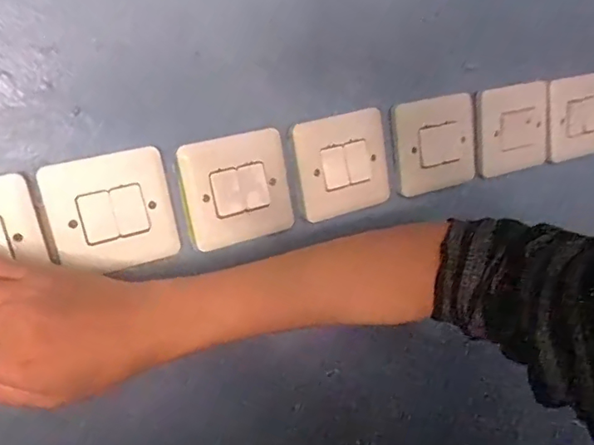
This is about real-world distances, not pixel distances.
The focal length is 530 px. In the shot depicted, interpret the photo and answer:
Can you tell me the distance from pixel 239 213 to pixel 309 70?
132 millimetres

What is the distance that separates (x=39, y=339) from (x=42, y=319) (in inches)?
0.43

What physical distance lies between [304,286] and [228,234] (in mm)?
70

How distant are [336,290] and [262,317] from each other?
0.062m

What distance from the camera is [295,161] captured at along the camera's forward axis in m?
0.413

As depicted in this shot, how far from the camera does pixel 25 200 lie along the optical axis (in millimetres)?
341

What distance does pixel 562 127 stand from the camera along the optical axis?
52.2 centimetres

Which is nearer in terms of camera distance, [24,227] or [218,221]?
[24,227]

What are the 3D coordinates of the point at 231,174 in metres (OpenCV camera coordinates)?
(-0.048, -0.035, 0.388)

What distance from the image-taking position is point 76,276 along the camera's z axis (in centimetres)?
32.4

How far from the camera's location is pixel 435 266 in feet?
1.305

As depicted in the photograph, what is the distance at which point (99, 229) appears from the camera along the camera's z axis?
1.171 feet

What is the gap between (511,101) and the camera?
1.587 ft

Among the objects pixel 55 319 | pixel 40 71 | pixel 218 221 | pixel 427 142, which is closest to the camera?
pixel 55 319

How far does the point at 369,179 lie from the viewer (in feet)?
1.437

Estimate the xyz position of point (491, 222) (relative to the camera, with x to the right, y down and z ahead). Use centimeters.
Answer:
(14.7, 0.0, 40.5)

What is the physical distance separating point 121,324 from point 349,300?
159 millimetres

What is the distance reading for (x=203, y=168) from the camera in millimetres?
381

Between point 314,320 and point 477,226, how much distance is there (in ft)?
0.475

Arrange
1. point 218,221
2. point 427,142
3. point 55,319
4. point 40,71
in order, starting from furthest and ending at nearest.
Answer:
1. point 427,142
2. point 218,221
3. point 40,71
4. point 55,319

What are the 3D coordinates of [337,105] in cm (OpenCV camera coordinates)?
(3.7, -10.6, 48.3)

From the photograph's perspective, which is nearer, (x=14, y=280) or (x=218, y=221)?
(x=14, y=280)
